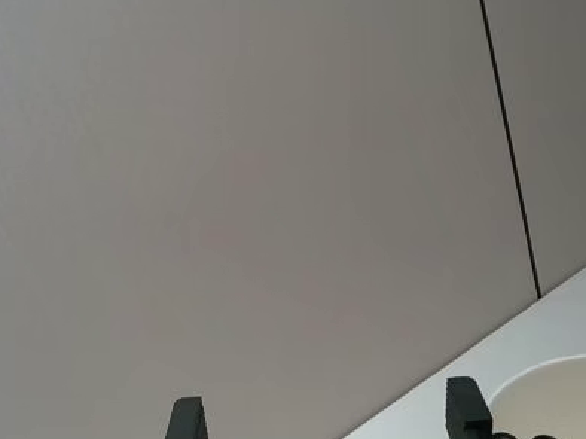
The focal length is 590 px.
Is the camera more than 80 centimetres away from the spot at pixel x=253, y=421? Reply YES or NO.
NO.
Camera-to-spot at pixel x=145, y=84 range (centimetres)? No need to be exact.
32
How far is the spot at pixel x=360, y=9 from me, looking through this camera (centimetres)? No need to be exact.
38
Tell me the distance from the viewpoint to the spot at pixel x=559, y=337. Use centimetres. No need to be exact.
45
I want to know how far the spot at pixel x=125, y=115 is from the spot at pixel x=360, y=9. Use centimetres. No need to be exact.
17
